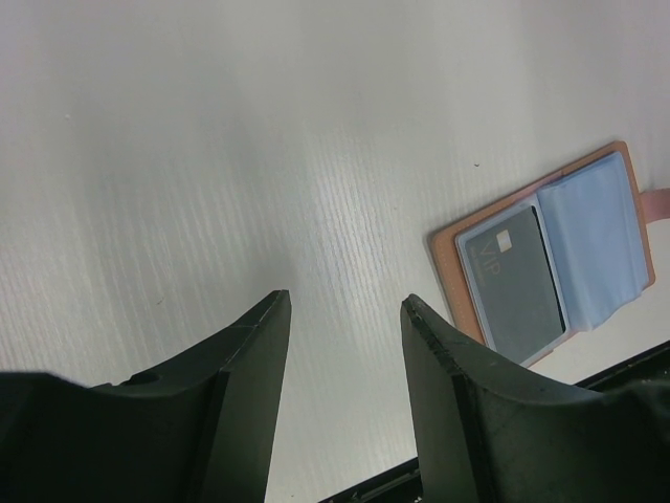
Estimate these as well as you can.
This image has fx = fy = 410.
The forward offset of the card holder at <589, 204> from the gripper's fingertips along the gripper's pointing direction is 10.3cm.
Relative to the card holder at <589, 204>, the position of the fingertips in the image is lower.
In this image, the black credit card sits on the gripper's right.
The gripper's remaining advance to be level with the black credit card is 5.5cm.
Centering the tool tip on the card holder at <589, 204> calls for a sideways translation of 15.2cm right.
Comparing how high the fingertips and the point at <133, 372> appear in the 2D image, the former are higher.
